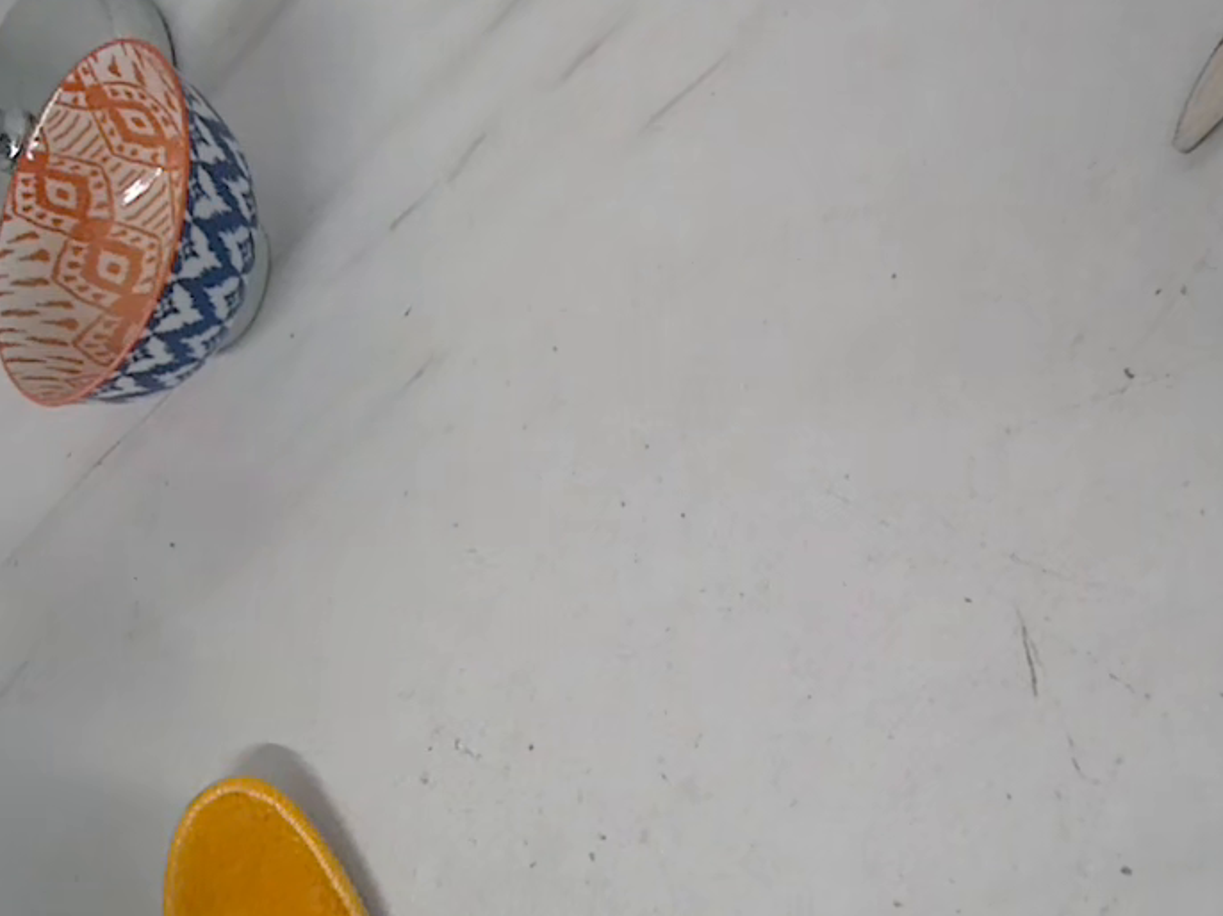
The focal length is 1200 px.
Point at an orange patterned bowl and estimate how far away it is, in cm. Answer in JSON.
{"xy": [95, 303], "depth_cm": 44.9}
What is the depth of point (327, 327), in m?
0.409
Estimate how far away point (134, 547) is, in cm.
45.8
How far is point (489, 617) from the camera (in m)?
0.348
